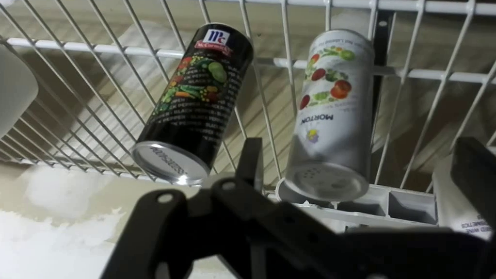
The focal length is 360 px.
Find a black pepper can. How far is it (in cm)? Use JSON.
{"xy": [194, 100], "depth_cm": 18.5}
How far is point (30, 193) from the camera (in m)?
0.494
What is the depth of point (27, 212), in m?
0.481
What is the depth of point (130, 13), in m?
0.226
